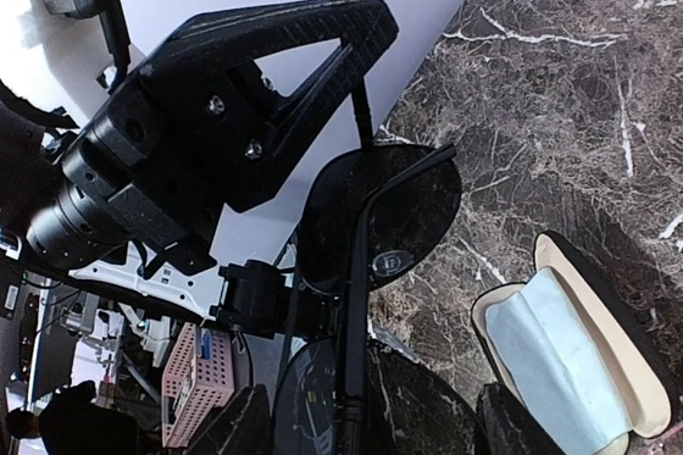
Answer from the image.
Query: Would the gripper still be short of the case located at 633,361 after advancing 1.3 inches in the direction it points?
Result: yes
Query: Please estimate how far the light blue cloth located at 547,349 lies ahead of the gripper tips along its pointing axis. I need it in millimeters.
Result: About 131 millimeters along the axis.
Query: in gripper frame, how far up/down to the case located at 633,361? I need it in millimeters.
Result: The up/down offset of the case located at 633,361 from the tool axis, in gripper coordinates, is 76 millimeters down.
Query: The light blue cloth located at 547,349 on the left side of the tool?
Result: no
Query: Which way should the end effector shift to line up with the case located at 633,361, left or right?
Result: Right, that's it.
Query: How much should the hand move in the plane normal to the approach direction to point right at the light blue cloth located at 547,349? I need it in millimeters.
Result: It's 124 millimeters to the right and 126 millimeters down in the gripper's frame.
